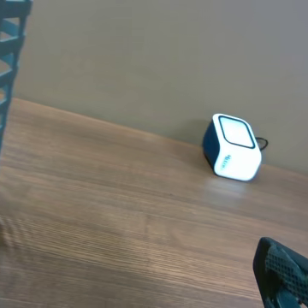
Is the scanner near (235, 147) more than 9 centimetres in width? Yes.
